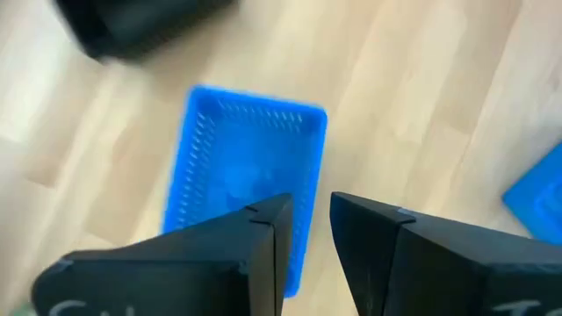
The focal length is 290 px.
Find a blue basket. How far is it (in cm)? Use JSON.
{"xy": [238, 176], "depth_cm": 30.5}
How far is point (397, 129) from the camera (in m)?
0.321
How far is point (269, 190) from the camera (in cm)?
30.5
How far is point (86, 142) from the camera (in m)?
0.302
